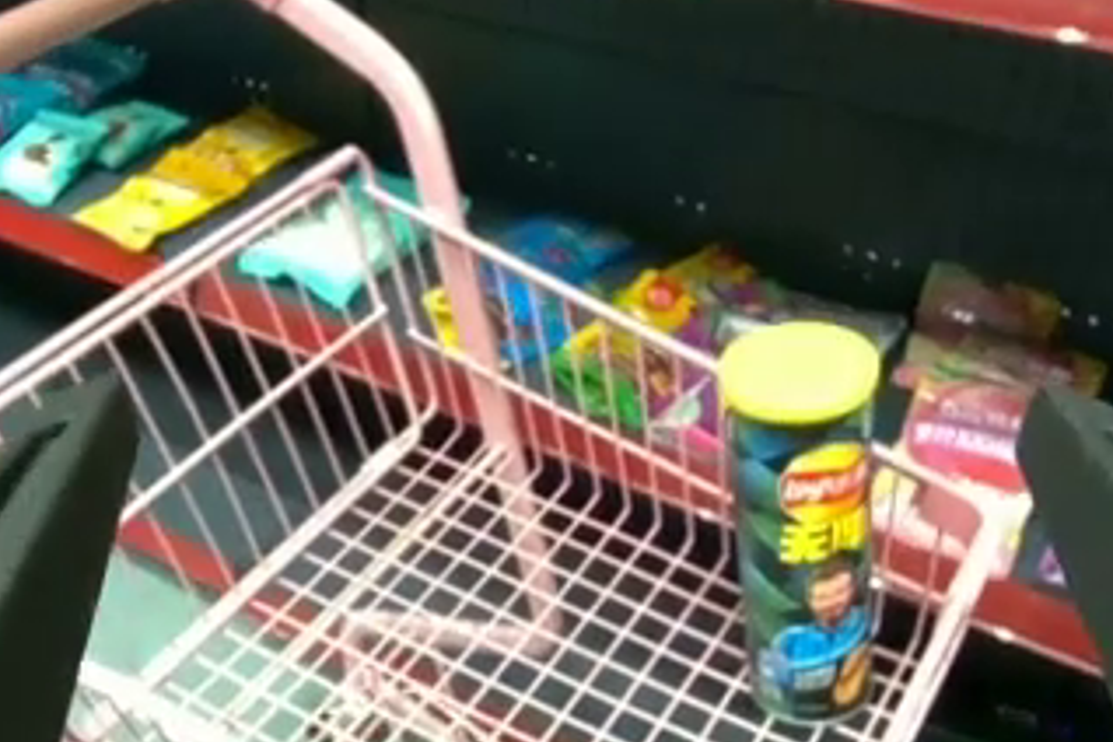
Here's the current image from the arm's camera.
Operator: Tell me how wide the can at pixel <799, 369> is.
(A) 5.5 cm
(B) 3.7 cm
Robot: A
